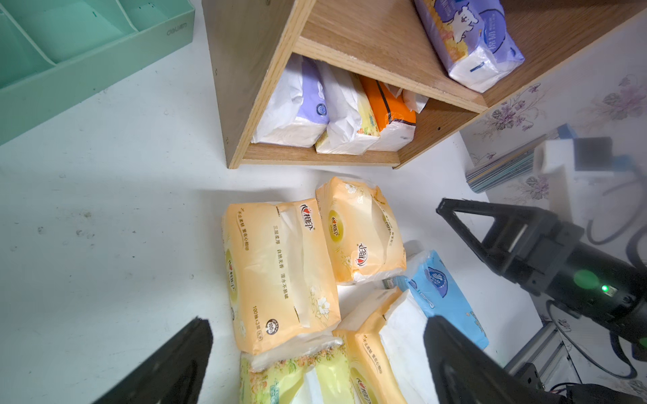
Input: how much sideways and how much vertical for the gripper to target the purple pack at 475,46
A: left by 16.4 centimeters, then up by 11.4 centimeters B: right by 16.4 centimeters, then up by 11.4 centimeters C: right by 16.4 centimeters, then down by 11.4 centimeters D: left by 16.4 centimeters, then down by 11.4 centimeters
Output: B: right by 16.4 centimeters, then up by 11.4 centimeters
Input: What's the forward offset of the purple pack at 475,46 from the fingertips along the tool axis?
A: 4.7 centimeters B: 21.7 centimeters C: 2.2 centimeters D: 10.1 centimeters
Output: B: 21.7 centimeters
